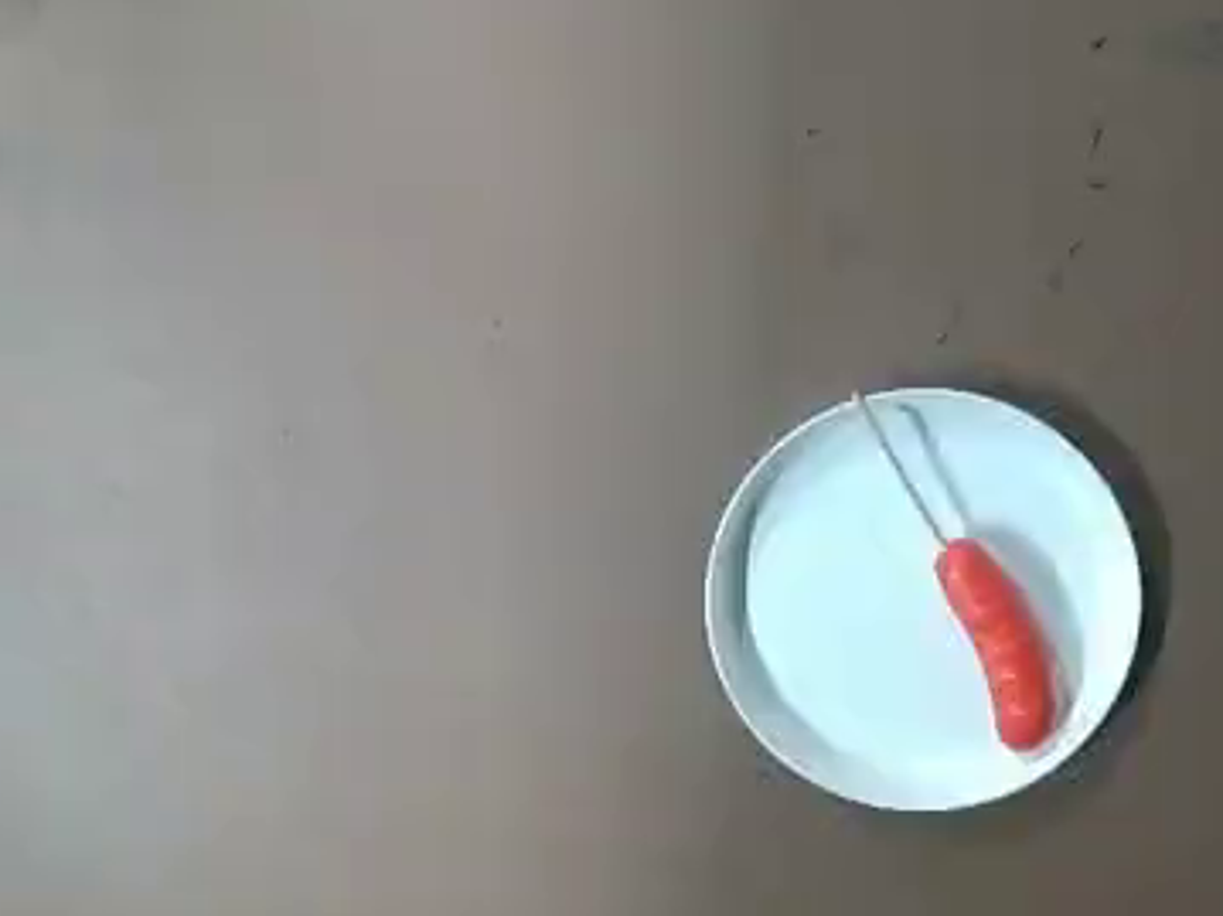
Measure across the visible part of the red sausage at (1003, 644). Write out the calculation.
True size ≈ 9.2 cm
Edge pixels: (963, 540), (1041, 740)
Size in pixels = √((1041 - 963)² + (740 - 540)²) = 215 px
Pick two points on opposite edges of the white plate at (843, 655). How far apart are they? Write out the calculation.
True size ≈ 18.3 cm
Edge pixels: (706, 599), (1139, 599)
Size in pixels = 1139 - 706 = 433 px
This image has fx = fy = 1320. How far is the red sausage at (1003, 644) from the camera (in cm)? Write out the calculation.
Depth = focal length × true size / size in pixels = 1320 × 9.2 / 215 = 56.5 cm
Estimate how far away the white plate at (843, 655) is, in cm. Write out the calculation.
Depth = focal length × true size / size in pixels = 1320 × 18.3 / 433 = 55.8 cm
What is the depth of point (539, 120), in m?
0.555
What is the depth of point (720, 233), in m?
0.556
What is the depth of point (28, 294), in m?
0.587
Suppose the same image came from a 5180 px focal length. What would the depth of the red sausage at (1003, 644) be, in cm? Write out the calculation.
Depth = focal length × true size / size in pixels = 5180 × 9.2 / 215 = 221.7 cm
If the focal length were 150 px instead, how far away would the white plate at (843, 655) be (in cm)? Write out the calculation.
Depth = focal length × true size / size in pixels = 150 × 18.3 / 433 = 6.3 cm
